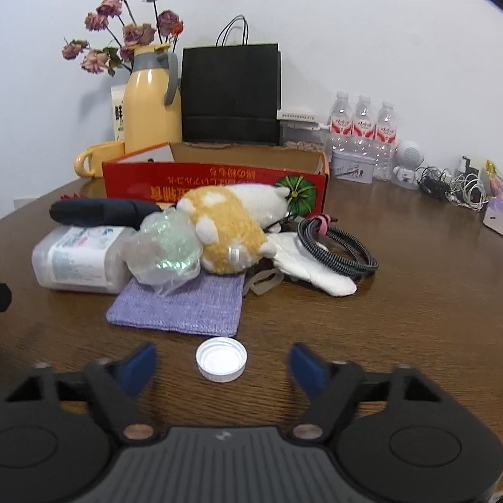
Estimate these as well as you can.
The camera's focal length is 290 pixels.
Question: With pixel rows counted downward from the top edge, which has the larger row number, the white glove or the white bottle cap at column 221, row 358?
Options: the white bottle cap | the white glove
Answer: the white bottle cap

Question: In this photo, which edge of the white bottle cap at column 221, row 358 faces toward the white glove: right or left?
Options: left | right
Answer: right

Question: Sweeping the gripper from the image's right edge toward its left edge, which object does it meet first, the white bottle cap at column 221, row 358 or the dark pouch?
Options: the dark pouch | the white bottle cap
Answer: the white bottle cap

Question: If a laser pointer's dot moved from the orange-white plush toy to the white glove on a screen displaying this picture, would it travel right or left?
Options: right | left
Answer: right

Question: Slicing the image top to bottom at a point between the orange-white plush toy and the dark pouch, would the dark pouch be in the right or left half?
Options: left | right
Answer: left

